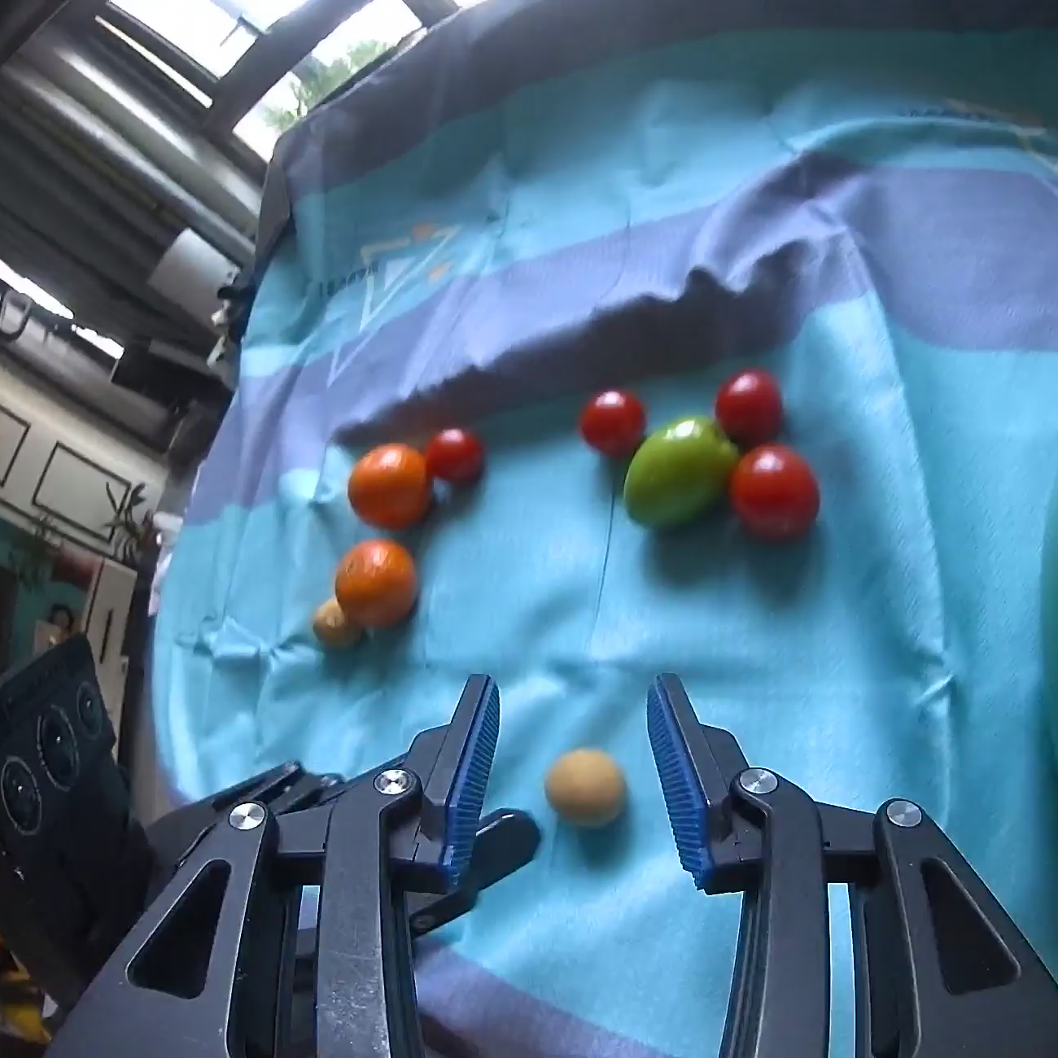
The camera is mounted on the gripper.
**Question:** Could a parallel gripper set to 9cm close around the green fruit at pixel [679, 468]? Yes or no?
**Answer:** Yes

**Question:** Depth to the red tomato at pixel [775, 487], please. In cm, please. Use a full sentence.
**Answer:** The distance between the lens and the red tomato at pixel [775, 487] is 14.2cm.

